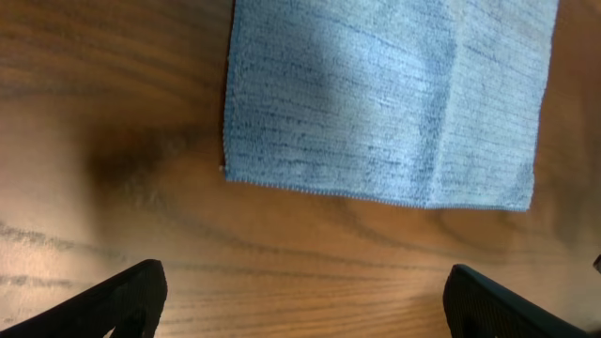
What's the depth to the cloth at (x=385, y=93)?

around 20 cm

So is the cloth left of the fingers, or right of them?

right

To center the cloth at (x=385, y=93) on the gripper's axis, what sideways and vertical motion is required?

right by 5 cm, then up by 3 cm

